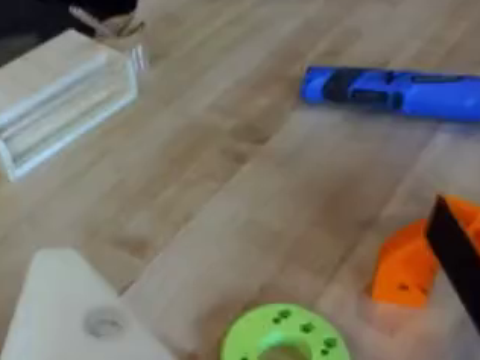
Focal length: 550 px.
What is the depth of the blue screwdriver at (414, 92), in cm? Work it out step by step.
True size ~ 4.7 cm
Edge pixels: (413, 116), (416, 71)
Size in pixels = sqrt((416 - 413)**2 + (116 - 71)**2) = 45 px
Depth = focal length * true size / size in pixels = 550 * 4.7 / 45 = 57.4 cm
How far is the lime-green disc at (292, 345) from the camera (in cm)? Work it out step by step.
True size ~ 8.7 cm
Edge pixels: (222, 344), (345, 347)
Size in pixels = sqrt((345 - 222)**2 + (347 - 344)**2) = 123 px
Depth = focal length * true size / size in pixels = 550 * 8.7 / 123 = 38.9 cm
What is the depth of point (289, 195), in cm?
53.5
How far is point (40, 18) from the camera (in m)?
2.662
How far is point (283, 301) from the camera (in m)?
0.451
